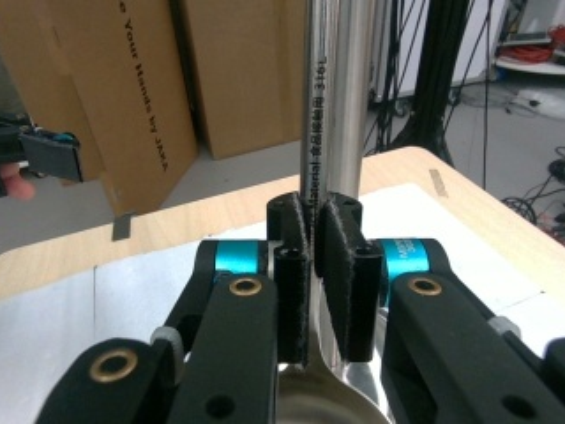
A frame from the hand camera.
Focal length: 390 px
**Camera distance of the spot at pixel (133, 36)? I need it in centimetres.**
122.9 centimetres

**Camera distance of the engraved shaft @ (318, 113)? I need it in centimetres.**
9.3 centimetres

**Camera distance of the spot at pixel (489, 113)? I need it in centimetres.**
215.9 centimetres

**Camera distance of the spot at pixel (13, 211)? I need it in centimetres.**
162.9 centimetres

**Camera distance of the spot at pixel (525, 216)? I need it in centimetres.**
143.5 centimetres

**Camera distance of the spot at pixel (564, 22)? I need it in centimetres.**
243.4 centimetres

